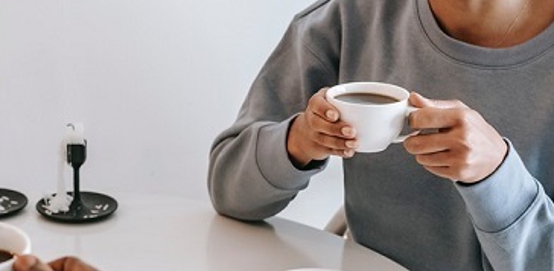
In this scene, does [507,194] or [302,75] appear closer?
[507,194]

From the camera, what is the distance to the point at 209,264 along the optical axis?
1.42m

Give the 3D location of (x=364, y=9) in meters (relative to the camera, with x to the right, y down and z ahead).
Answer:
(0.13, -0.19, 1.65)

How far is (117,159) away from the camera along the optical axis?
2043mm

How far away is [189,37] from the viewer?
2.00 meters

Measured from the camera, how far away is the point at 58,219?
5.01 ft

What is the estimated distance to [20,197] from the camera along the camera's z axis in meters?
1.61

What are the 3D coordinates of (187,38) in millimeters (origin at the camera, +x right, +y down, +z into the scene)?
(-168, -182, 1998)

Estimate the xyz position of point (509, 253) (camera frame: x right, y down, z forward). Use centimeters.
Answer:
(29, 15, 138)

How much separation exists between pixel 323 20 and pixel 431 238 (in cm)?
37

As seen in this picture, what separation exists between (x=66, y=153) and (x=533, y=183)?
68cm

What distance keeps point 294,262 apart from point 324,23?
0.41 m

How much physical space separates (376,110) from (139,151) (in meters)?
0.87

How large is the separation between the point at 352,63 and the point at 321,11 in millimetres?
98

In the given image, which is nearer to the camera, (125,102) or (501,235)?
(501,235)

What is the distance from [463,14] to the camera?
1568 mm

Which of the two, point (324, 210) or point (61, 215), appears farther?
point (324, 210)

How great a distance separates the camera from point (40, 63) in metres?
1.93

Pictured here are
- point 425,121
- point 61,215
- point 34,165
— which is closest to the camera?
point 425,121

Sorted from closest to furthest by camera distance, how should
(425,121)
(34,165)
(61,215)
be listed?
(425,121) → (61,215) → (34,165)

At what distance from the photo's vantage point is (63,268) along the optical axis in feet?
3.03

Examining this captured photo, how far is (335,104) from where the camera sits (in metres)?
1.30

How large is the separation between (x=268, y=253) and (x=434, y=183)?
0.27m
